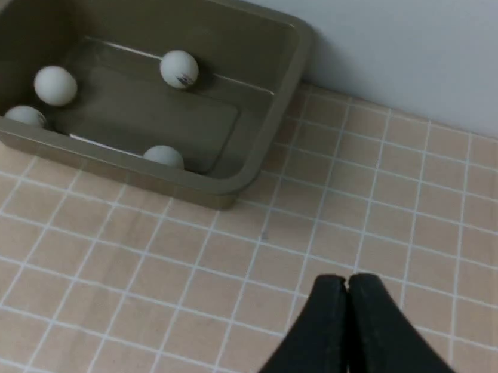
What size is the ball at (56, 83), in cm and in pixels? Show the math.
Real size ≈ 4.0 cm
Edge pixels: (41, 99), (68, 72)
Apparent size = sqrt((68 - 41)^2 + (99 - 72)^2) = 38 px
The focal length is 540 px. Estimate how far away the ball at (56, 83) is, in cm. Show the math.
Distance from the camera = focal length * real size / apparent size = 540 * 4.0 / 38 = 56.8 cm
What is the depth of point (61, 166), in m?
0.54
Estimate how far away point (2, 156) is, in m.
0.54
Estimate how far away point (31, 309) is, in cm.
46.3
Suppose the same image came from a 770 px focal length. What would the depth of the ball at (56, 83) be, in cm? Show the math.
Distance from the camera = focal length * real size / apparent size = 770 * 4.0 / 38 = 81.1 cm
